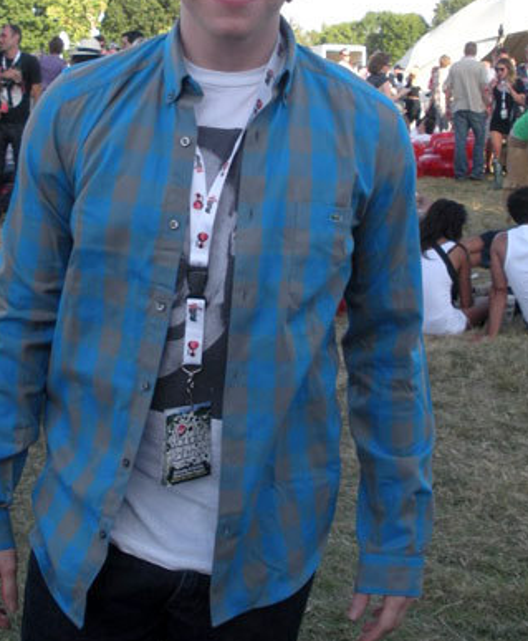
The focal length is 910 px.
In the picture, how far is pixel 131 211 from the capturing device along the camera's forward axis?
1399mm

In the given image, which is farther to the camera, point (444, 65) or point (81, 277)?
point (444, 65)

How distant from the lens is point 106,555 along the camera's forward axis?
147 cm

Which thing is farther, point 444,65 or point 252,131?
point 444,65

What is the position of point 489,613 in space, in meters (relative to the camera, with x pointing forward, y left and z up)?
(3.37, -0.80, -1.04)

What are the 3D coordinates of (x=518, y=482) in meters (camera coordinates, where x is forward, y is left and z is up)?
(4.40, -1.19, -0.76)

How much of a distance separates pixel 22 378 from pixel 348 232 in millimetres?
588

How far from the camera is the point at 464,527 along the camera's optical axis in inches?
156

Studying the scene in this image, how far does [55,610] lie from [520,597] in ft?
7.85

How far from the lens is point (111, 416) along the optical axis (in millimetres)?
1450

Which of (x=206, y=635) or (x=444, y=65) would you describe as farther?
(x=444, y=65)

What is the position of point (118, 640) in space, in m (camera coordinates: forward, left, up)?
(1.53, 0.24, -0.53)

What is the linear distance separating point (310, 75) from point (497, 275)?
5458 mm

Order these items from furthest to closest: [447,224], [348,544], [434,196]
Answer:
[434,196] > [447,224] > [348,544]

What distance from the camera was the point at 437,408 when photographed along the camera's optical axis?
534cm

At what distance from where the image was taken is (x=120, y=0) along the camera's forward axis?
59.5 m

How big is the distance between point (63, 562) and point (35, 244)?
0.51 m

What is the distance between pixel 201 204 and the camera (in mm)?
1442

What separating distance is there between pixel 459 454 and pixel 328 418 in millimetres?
3277

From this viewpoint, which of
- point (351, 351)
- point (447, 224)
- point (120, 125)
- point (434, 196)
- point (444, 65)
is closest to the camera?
point (120, 125)

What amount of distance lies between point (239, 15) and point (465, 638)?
251 centimetres

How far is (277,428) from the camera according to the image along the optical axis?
1478 mm

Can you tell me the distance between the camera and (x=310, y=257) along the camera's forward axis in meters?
1.44
